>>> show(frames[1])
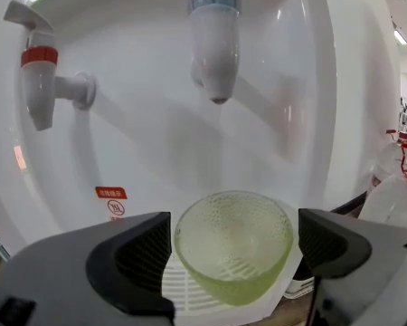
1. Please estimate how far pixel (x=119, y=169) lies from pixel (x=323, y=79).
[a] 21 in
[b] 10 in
a
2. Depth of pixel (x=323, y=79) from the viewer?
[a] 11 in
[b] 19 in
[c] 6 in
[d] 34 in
a
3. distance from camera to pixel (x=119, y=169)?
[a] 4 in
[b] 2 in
a
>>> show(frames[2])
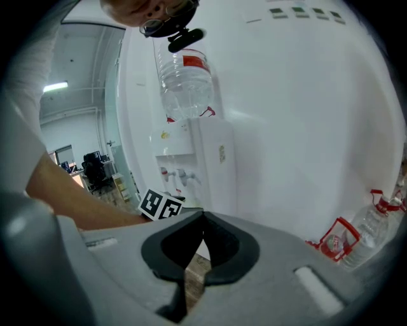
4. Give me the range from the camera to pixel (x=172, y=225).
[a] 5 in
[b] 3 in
b
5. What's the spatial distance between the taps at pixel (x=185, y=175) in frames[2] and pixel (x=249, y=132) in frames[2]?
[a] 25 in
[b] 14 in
b
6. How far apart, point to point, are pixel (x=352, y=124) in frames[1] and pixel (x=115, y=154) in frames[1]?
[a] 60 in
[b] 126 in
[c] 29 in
c
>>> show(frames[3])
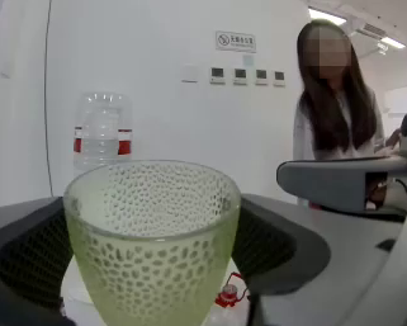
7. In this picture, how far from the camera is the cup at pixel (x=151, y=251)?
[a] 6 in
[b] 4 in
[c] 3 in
c
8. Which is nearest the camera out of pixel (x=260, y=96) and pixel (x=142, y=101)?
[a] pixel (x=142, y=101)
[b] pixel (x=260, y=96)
a
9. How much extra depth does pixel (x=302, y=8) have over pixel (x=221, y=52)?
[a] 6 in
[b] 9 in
a
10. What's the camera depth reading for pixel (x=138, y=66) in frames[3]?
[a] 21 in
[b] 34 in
b
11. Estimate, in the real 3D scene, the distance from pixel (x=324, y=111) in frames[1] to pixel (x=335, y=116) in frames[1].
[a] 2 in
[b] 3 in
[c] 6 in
b
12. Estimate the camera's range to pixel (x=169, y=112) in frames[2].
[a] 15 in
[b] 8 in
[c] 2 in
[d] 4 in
a
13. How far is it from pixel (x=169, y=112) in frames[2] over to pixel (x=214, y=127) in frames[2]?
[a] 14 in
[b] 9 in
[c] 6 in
b
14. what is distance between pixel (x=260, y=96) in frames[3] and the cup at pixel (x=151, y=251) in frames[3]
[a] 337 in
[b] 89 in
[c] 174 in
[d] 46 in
d
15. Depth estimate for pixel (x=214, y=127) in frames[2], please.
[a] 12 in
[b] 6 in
a
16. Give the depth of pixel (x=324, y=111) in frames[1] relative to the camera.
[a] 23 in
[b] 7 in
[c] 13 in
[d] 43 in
c
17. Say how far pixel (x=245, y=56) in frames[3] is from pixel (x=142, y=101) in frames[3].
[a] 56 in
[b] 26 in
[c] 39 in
b
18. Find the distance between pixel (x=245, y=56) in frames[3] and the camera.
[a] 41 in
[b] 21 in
a
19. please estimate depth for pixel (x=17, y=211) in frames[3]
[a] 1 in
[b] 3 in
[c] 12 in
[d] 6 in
b
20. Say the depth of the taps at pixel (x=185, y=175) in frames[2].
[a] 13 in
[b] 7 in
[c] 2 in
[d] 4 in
a
